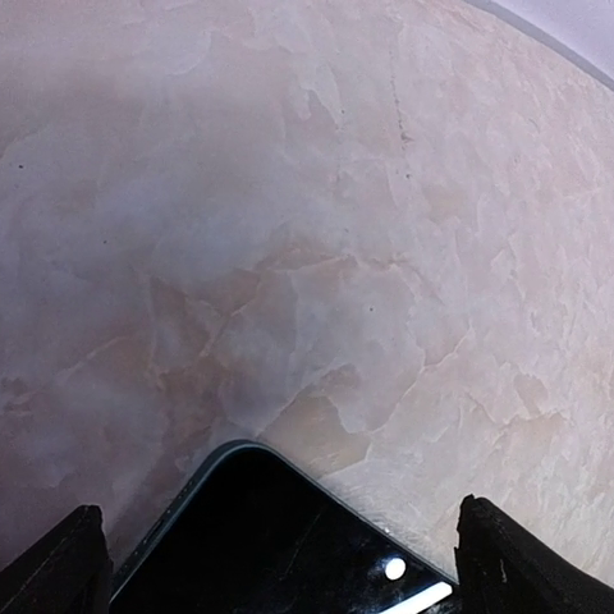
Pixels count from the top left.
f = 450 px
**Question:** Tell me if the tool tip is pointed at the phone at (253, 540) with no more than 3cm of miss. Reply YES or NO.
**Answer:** YES

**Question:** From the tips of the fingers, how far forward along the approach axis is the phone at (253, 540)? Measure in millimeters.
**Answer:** about 6mm

